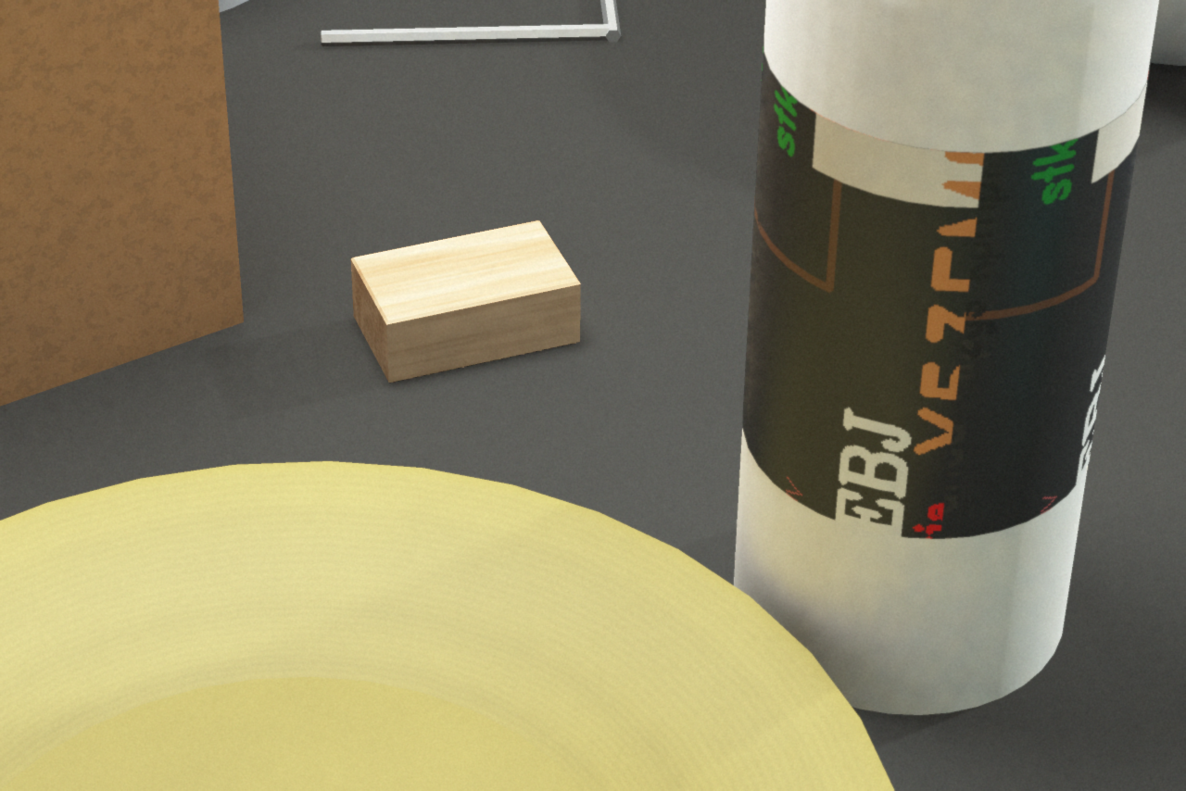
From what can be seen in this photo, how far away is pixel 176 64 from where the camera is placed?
0.531 m

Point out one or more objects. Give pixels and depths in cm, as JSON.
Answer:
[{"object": "hex key", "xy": [481, 33], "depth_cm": 66.3}]

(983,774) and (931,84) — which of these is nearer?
(931,84)

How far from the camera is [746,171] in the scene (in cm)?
62.1

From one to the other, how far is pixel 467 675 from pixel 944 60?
14.3 centimetres

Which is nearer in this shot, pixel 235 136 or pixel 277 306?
pixel 277 306

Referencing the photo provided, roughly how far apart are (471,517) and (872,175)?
0.116 m

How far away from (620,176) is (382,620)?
6.40 inches

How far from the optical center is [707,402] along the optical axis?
0.554 metres

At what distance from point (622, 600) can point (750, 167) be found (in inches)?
6.51

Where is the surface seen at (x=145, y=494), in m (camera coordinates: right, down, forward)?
(-0.080, 0.018, 0.502)

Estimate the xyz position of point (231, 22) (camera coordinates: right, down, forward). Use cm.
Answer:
(-8.7, -9.0, 67.1)

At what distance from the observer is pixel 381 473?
507 millimetres

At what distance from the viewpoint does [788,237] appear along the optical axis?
1.446 feet

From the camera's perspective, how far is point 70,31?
51.4cm

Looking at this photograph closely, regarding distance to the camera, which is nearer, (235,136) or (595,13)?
(235,136)

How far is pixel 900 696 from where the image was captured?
1.580 feet

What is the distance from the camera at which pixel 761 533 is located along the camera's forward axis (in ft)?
1.578
